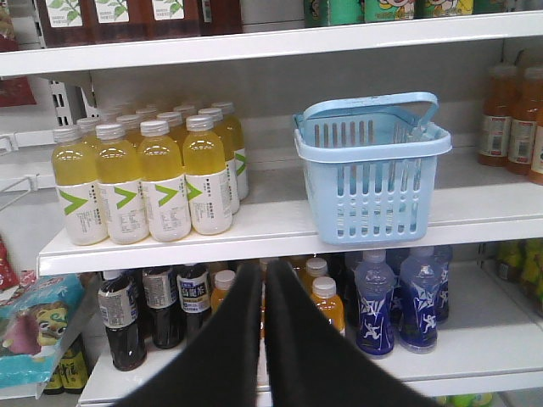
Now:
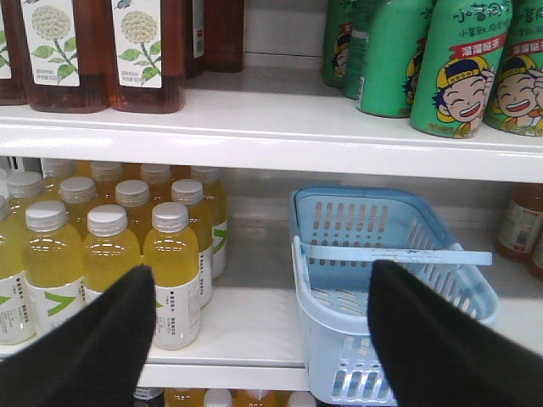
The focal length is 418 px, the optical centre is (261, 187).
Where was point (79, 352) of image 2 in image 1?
on the gripper
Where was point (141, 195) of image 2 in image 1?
[176, 118]
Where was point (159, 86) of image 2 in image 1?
[182, 17]
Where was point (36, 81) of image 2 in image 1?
[99, 21]
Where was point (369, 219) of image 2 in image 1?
[359, 132]
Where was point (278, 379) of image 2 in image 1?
[298, 245]
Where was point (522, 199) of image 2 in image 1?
[490, 110]
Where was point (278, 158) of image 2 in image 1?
[270, 48]
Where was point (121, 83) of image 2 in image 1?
[156, 18]
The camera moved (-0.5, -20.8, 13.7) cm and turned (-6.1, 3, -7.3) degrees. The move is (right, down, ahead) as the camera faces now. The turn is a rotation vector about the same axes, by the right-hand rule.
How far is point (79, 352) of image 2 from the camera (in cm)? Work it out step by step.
In image 1: it moves with the camera, so can't triangulate
Depth ≈ 7.3 cm
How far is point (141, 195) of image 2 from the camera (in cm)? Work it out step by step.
In image 1: (176, 118)
Lens distortion: small
Without the rotation = (176, 118) rotated by (6.1, -3, 7.3) degrees = (163, 58)
Parallax in y = 58 − 195 = -137 px
Pixels from centre = 58 − 187 = -129 px
Depth = (focal length × move down − pixels from centre × move ahead) ÷ parallax = (418 × (-20.8) − (-129) × 13.7) ÷ (-137) = (-8694.4 − (-1767.3)) ÷ (-137) = -6927.1 ÷ (-137) = 50.6 cm
